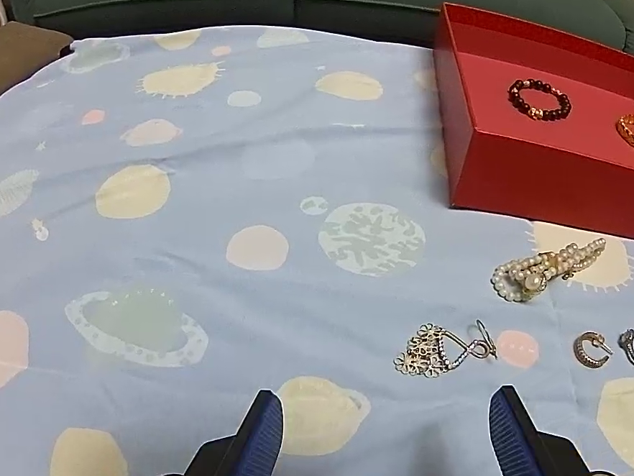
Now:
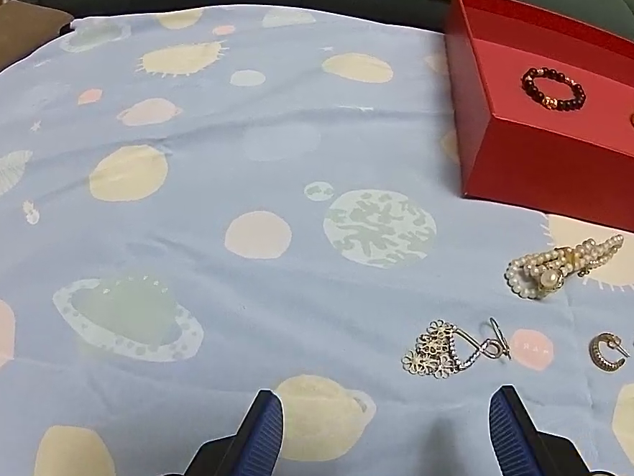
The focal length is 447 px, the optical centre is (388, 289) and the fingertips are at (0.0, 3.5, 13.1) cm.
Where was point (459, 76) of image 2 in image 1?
[447, 91]
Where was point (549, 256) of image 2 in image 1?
[533, 261]
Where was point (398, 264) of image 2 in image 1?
[389, 272]
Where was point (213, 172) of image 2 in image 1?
[214, 189]
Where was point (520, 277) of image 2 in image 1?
[506, 281]
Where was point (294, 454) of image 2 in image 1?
[292, 452]
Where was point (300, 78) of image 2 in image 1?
[295, 97]
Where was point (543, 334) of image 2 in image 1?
[529, 335]
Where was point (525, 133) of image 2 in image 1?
[509, 145]
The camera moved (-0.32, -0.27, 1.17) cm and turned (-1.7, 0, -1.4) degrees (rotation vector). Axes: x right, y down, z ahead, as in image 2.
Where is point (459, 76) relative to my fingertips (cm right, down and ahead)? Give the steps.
Match in image 1: (447, 91)
Lens distortion: too large to triangulate
Depth ≈ 25.9 cm
Right of the camera ≈ 4.6 cm
Down from the camera ≈ -13.5 cm
From the fingertips = (right, down, depth) - fingertips = (4.6, -13.5, 25.9) - (0.0, 3.5, 13.1) = (4.6, -17.0, 12.8) cm
Would closing now pinch that exact spot? no
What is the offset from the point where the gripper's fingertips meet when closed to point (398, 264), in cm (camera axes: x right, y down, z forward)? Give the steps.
Match in image 1: (389, 272)
Lens distortion: small
Without the rotation = (389, 272) rotated by (1.7, 0, 1.4) degrees = (390, 259)
Disparity in x = 390 - 398 = -8 px, too small to triangulate
Depth ≈ 19.1 cm
Right of the camera = (x - centre x) * depth / focal length = (398 - 388) * 19.1 / 447 = 0.4 cm
Down from the camera = (y - centre y) * depth / focal length = (264 - 289) * 19.1 / 447 = -1.1 cm
From the fingertips = (right, down, depth) - fingertips = (0.4, -1.1, 19.1) - (0.0, 3.5, 13.1) = (0.4, -4.6, 6.0) cm
Would closing now pinch that exact spot? no
